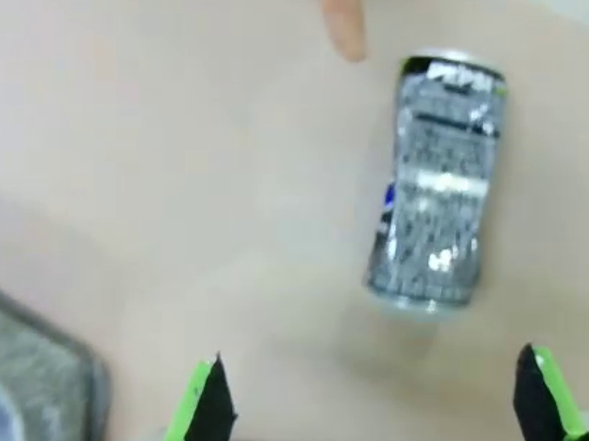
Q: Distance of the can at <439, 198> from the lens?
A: 21.4 cm
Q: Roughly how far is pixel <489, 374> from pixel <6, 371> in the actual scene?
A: 26.0 cm
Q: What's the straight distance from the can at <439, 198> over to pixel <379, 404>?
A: 12.0 cm
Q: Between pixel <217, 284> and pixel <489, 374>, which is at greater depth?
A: pixel <217, 284>
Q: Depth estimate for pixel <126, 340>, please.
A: 30.5 cm
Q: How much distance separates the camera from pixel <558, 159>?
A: 24.2 cm
